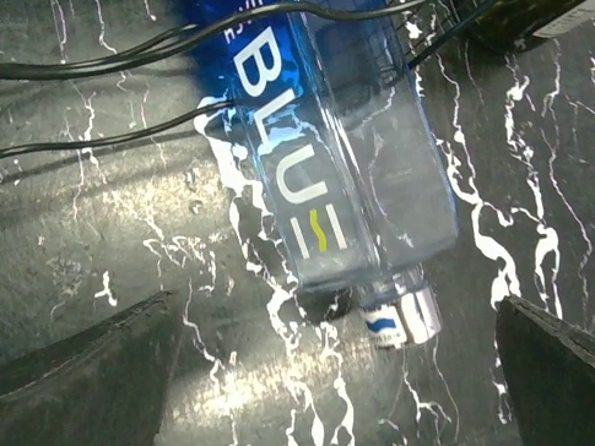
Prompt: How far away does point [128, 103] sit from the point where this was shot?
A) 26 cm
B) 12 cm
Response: A) 26 cm

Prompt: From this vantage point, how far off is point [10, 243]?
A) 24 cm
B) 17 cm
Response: A) 24 cm

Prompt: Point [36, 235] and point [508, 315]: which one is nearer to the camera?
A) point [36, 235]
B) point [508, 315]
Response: B) point [508, 315]

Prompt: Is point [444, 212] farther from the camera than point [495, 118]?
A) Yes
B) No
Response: B) No

